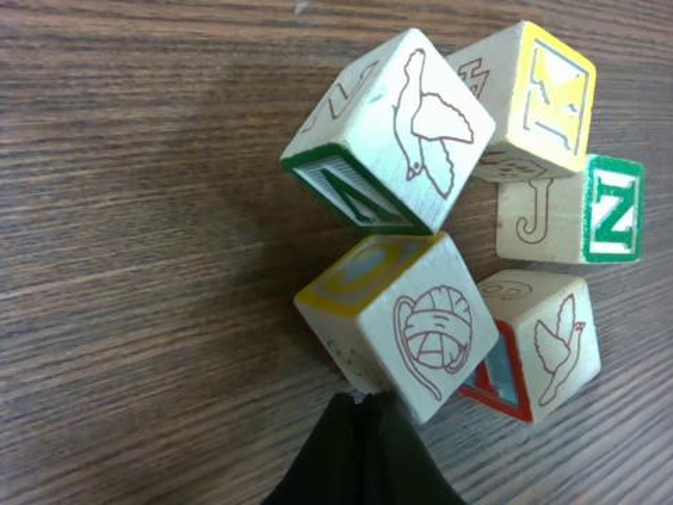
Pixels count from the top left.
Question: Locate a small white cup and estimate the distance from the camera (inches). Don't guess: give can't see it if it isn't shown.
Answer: can't see it

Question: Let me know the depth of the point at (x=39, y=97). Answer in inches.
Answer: 3.4

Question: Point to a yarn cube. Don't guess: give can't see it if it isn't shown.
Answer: (x=408, y=337)

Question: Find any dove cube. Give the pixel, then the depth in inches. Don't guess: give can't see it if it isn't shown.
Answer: (x=548, y=344), 4.4 inches

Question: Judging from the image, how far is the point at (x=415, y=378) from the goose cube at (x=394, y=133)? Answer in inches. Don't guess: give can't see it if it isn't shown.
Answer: 1.9

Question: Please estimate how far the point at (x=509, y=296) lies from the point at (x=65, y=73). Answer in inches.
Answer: 4.4

